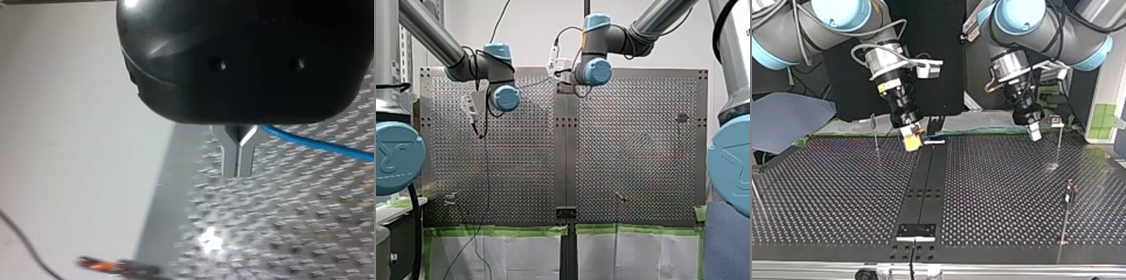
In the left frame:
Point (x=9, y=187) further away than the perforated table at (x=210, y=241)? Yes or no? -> yes
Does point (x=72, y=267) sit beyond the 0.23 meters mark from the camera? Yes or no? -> yes
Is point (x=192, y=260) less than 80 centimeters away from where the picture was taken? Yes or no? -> yes
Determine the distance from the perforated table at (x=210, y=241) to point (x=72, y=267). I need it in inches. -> Best guess: 7.0 inches.
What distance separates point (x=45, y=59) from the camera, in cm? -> Looks like 64.6 centimeters.
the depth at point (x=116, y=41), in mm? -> Around 616 millimeters.
